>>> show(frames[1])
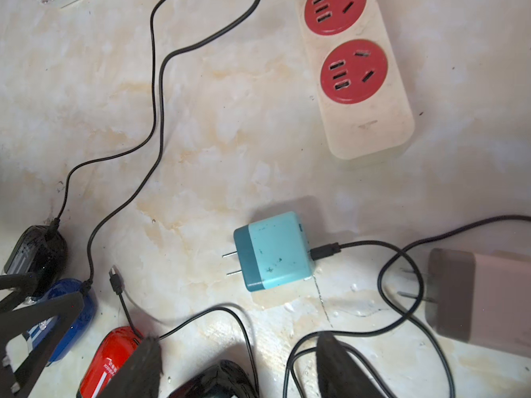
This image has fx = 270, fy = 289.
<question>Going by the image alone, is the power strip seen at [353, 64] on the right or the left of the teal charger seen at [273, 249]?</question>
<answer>Right</answer>
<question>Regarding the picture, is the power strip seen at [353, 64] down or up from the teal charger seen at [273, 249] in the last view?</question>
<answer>Up</answer>
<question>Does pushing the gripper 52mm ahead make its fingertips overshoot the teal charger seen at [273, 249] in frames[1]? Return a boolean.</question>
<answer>False</answer>
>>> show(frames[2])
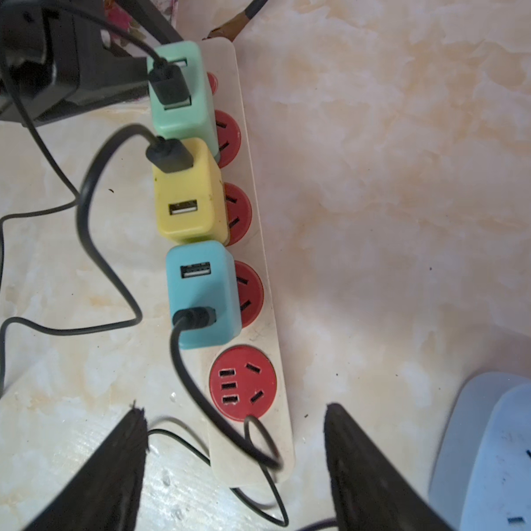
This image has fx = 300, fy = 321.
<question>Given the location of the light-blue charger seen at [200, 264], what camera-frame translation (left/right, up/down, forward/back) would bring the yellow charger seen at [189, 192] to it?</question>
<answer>5mm right / 28mm down / 3mm back</answer>
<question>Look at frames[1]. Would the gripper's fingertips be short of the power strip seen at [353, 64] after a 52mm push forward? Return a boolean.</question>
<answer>True</answer>
